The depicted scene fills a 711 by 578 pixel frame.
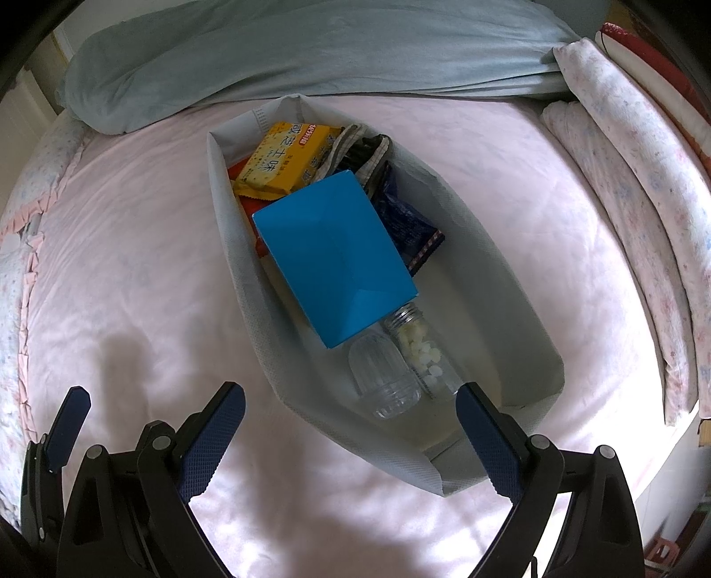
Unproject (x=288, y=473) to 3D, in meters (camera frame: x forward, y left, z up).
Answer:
(0.184, 0.046, -0.126)

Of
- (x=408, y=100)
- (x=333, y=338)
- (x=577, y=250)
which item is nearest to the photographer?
(x=333, y=338)

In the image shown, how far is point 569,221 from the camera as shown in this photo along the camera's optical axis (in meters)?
0.264

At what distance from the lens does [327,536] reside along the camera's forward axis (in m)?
0.166

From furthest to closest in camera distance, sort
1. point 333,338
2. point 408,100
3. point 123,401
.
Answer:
1. point 408,100
2. point 123,401
3. point 333,338

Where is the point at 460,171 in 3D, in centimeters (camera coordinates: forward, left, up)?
(27.9, -13.6, 16.7)

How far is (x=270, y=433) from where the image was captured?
19.5cm

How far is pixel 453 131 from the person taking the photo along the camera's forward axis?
0.308 metres

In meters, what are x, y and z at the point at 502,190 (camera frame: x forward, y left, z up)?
(0.273, -0.189, 0.147)

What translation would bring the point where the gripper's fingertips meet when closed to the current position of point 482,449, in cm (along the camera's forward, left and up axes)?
(-4.6, -4.9, -1.5)

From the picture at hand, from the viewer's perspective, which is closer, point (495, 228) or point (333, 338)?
point (333, 338)

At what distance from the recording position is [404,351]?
21.0 cm

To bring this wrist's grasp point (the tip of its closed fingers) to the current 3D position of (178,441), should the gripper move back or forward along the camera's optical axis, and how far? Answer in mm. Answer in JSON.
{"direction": "back", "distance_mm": 63}

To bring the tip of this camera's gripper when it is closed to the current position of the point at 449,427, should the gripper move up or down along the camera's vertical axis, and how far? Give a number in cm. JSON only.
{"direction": "down", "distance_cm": 5.4}

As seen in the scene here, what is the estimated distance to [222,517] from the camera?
0.168m

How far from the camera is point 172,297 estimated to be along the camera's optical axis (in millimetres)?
232

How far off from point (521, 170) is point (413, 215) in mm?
244

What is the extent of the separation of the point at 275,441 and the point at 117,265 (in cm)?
28.2

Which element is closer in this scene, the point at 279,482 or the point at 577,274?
the point at 279,482

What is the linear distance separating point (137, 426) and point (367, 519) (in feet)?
0.742

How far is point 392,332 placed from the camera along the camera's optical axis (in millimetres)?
214

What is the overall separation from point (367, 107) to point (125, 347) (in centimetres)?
43.9

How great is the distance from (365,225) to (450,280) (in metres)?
0.106

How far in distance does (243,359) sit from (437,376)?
6.20 inches

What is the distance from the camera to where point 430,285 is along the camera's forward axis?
0.747 feet

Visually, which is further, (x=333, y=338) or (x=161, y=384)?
(x=161, y=384)

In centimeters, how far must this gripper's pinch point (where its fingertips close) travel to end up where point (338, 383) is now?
7.9
